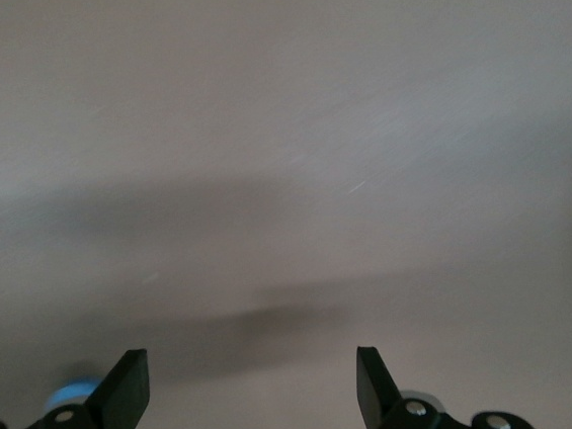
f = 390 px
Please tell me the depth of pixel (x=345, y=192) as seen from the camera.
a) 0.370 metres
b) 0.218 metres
b
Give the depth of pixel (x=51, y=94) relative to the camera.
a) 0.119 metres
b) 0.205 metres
b
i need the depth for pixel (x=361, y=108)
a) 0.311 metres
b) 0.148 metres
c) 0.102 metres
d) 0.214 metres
d
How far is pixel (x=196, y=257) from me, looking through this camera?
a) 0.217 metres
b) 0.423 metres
a
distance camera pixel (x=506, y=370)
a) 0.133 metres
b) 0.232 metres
b
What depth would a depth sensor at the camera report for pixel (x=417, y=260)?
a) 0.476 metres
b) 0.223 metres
b
